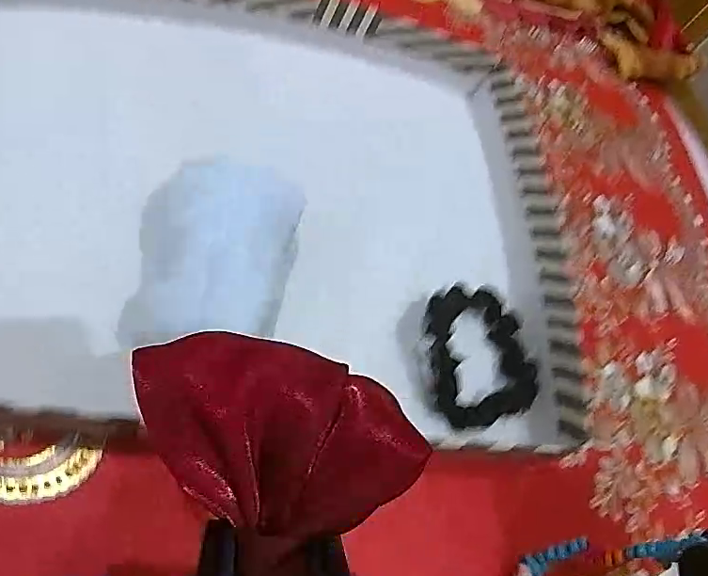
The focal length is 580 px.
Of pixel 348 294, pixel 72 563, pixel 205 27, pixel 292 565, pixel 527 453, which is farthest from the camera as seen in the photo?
pixel 205 27

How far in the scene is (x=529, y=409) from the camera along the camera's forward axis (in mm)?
252

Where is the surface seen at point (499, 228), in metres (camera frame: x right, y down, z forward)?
(0.077, -0.033, 0.302)

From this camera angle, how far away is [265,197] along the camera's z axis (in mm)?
207

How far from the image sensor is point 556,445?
8.46 inches

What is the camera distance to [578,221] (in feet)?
1.126

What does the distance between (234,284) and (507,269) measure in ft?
0.520

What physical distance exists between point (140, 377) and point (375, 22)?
0.835 ft

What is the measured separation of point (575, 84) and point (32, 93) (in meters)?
0.387

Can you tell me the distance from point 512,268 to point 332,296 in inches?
4.01

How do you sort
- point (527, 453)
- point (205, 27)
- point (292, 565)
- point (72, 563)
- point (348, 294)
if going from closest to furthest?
point (292, 565)
point (72, 563)
point (527, 453)
point (348, 294)
point (205, 27)

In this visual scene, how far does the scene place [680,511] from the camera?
0.282m

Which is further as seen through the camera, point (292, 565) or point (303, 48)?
point (303, 48)

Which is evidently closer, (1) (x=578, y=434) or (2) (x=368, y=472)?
(2) (x=368, y=472)

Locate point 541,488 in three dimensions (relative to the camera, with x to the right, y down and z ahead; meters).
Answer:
(0.089, 0.088, 0.248)

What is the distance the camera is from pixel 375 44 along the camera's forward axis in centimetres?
31.2

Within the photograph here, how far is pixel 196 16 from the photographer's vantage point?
0.928 feet

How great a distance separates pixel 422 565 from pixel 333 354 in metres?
0.092

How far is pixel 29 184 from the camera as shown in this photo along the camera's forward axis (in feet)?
0.695

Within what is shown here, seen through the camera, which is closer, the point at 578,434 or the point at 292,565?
the point at 292,565

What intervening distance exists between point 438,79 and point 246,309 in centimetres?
22.3

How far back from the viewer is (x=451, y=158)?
312mm

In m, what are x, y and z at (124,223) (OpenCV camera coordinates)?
(-0.091, -0.028, 0.220)
